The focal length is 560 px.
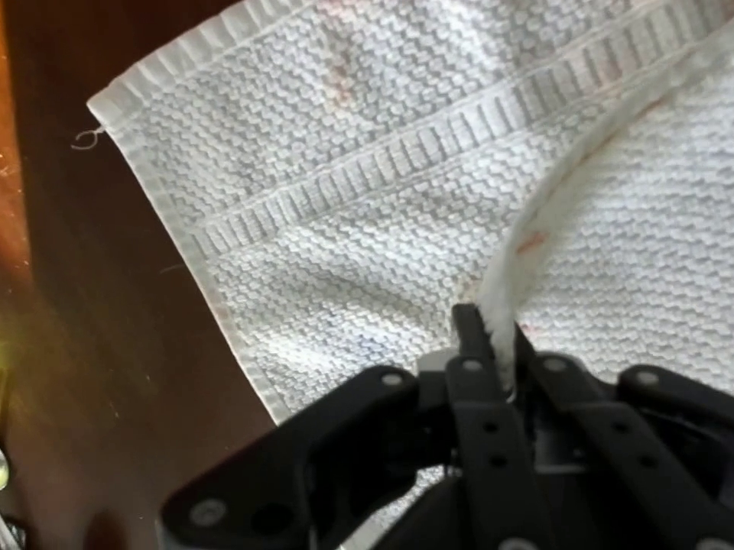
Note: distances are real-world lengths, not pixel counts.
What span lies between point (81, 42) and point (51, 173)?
2.22 inches

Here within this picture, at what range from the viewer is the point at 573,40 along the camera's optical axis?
0.162m

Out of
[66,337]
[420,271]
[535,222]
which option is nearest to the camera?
[535,222]

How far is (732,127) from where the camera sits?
0.155m

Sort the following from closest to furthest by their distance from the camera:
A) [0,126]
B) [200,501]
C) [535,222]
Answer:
[200,501] → [535,222] → [0,126]

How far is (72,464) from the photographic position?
0.988ft

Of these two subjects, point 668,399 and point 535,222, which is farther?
point 535,222

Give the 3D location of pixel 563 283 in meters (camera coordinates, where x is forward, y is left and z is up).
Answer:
(0.181, -0.064, -0.003)

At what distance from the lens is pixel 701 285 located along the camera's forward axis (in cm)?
17.2

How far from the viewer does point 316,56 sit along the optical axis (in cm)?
18.3

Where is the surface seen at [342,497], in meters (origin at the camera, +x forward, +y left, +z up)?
(0.105, 0.005, -0.042)

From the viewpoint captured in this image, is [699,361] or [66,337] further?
[66,337]

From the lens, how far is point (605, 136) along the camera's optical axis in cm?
16.2

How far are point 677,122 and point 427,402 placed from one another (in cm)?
10.9

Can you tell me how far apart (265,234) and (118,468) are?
0.542 feet

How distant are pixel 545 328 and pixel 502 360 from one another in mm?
56

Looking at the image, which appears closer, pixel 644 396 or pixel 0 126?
pixel 644 396

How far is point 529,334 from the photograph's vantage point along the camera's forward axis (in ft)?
0.623

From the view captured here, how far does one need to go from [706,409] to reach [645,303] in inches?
2.98

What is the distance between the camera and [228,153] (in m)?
0.204

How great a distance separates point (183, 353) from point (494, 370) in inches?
6.58

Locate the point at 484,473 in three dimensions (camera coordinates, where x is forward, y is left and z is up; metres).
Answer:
(0.085, -0.018, -0.030)

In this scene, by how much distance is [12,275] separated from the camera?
26.2 cm
